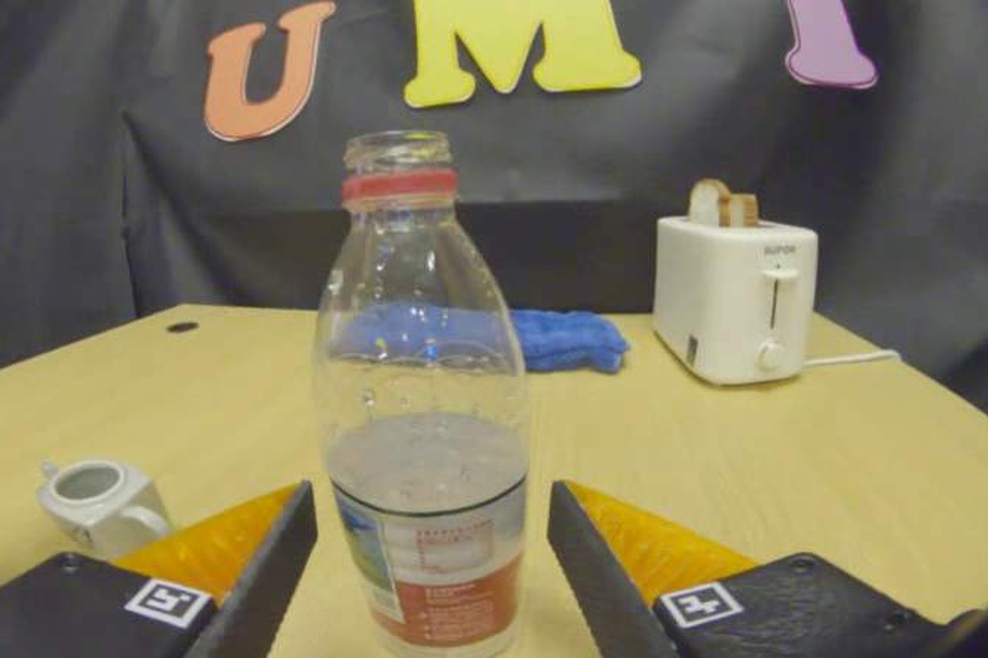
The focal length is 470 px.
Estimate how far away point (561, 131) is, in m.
0.590
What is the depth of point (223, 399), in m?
0.442
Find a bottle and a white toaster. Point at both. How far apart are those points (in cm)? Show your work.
Bottle: at (418, 376), depth ≈ 11.5 cm
White toaster: at (734, 290), depth ≈ 36.7 cm
Gap in the image plane ≈ 27.2 cm
Depth gap = 36.7 − 11.5 = 25.2 cm
Straight-line distance = √(gap in the image plane² + depth gap²) = √(27.2² + 25.2²) = 37.1 cm
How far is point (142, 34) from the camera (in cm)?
97.2
